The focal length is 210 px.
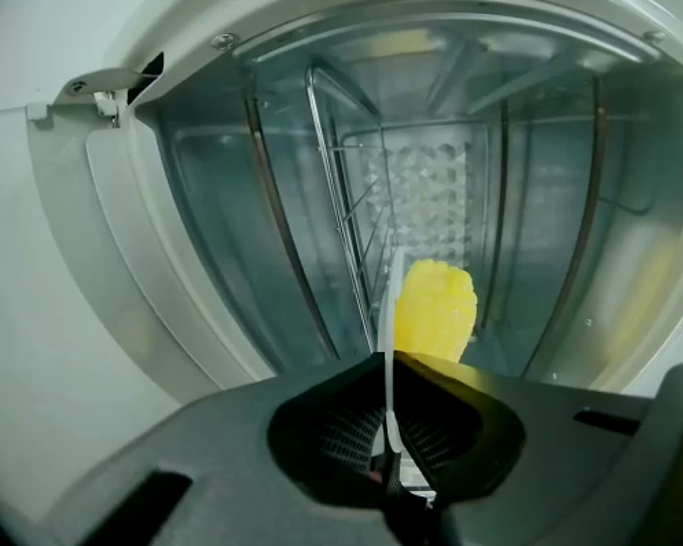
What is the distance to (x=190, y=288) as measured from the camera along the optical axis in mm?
99

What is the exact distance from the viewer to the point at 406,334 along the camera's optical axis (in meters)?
0.113

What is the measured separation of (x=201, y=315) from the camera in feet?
0.353

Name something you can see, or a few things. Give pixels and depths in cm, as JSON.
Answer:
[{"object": "yellow corn cob", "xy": [433, 311], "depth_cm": 11.0}]

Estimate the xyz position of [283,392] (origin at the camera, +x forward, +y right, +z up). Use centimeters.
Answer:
(7.2, -2.2, -4.3)

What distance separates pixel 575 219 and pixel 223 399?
0.720 feet

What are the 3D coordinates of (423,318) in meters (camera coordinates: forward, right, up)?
(0.111, 0.046, -0.027)

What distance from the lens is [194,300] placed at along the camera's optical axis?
10.3cm

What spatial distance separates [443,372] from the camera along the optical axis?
0.075m

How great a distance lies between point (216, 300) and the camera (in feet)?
0.368

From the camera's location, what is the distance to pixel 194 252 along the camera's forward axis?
0.097 meters

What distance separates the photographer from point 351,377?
0.268ft
